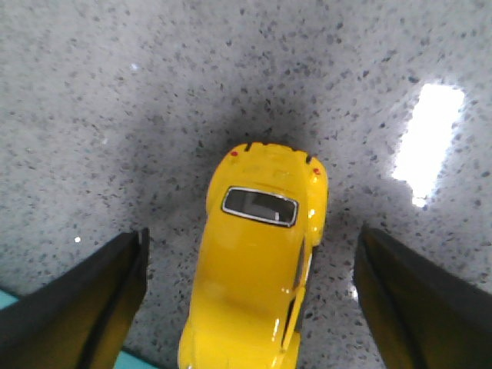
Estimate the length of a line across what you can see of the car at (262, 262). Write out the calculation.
Actual size: about 3.6 cm
Edges: (199, 250), (308, 271)
Size in pixels = sqrt((308 - 199)^2 + (271 - 250)^2) = 111 px
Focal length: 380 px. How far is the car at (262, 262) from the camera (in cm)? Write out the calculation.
Depth = focal length * actual size / size in pixels = 380 * 3.6 / 111 = 12.3 cm
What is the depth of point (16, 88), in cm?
18.5
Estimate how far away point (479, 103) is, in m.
0.138
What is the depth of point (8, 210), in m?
0.191
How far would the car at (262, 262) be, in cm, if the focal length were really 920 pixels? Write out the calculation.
Depth = focal length * actual size / size in pixels = 920 * 3.6 / 111 = 29.8 cm
